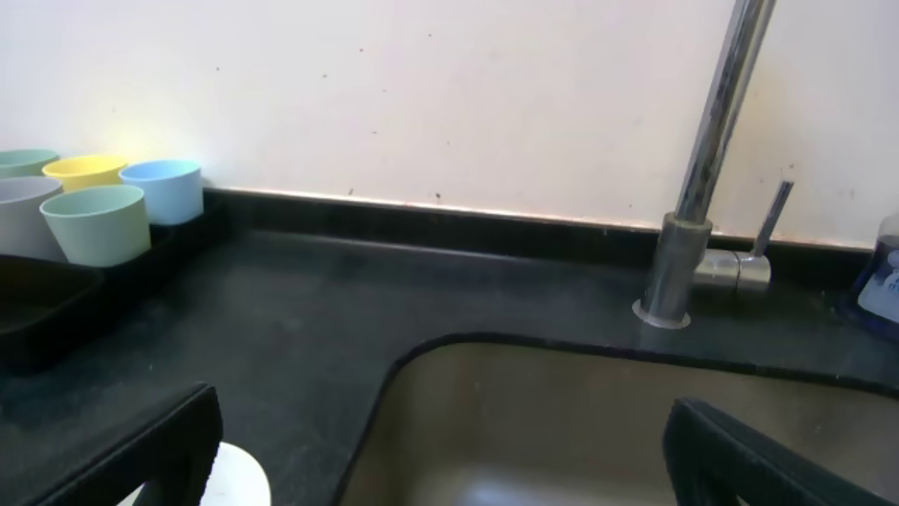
> How far off is the faucet from whoever took this picture in millimetres? Number only.
377
> Which side would I find the faucet on relative to my fingers, left or right?
right
